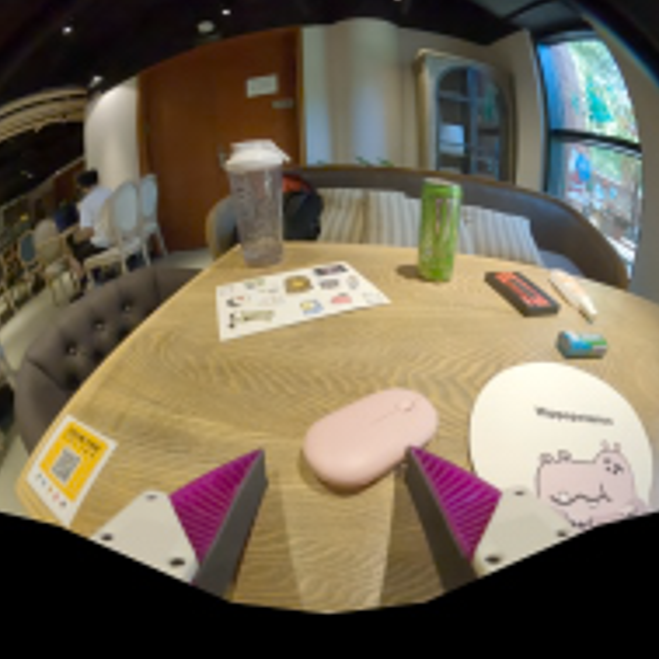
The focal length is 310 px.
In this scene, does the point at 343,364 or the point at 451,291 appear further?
the point at 451,291

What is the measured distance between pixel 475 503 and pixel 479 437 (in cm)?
13.1

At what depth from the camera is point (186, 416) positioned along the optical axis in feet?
0.778

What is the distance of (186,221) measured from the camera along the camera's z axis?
10.157 ft

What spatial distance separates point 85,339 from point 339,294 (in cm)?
57.9

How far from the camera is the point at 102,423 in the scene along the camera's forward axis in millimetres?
221

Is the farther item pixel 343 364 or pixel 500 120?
pixel 500 120

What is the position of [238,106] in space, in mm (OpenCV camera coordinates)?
(-931, -2320, 2411)

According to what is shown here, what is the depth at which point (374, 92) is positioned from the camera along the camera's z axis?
7.215 feet

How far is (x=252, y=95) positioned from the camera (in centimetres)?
234.8

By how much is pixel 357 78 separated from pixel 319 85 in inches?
14.73

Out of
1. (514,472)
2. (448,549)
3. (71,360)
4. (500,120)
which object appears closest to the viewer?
(448,549)

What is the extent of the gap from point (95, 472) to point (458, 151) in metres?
2.823

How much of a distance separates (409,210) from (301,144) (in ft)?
6.383

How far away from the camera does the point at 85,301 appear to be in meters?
0.544

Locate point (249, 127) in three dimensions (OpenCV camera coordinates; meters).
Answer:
(-0.816, -2.080, 2.541)

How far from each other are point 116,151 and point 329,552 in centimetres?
382.9

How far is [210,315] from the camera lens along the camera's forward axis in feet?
1.250

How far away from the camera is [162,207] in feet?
9.880

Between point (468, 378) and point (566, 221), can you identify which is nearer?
point (468, 378)

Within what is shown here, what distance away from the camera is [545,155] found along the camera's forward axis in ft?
5.171

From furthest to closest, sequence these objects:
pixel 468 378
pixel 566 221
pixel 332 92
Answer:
pixel 332 92 → pixel 566 221 → pixel 468 378

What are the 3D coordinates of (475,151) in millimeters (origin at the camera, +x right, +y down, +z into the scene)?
(1247, -1528, 2050)
